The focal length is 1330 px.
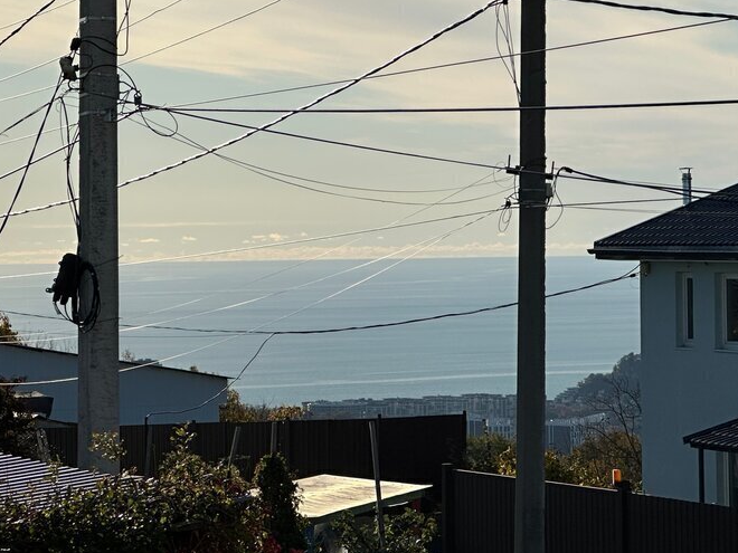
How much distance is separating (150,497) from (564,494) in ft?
26.5

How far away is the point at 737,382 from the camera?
2211 cm

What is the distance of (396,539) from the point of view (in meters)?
15.6

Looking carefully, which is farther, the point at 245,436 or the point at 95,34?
the point at 245,436

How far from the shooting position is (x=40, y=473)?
891cm

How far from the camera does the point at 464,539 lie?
1620cm

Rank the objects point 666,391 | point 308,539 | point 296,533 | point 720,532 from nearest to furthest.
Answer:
1. point 720,532
2. point 296,533
3. point 308,539
4. point 666,391

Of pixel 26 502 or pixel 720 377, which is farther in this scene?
pixel 720 377

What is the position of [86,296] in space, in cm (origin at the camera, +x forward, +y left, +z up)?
(1023, 219, -16)

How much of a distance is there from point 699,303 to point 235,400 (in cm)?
2477

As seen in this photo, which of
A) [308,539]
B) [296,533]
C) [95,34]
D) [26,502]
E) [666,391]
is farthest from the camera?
[666,391]

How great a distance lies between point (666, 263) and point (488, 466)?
837 centimetres

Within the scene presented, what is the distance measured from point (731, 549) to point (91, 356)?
687 cm

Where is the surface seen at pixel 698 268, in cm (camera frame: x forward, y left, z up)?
(2268, -555, 13)

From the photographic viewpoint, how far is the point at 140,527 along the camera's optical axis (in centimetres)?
756

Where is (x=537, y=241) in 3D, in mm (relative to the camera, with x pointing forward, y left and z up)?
(11908, -1495, 308)

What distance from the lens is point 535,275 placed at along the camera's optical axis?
469 inches

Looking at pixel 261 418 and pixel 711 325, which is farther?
pixel 261 418

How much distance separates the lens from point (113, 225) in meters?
10.4

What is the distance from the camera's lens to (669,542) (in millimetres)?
13887

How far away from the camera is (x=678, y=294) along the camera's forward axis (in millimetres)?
23148

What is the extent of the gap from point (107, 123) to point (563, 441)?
50.9 metres

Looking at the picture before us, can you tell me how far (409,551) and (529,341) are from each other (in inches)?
177
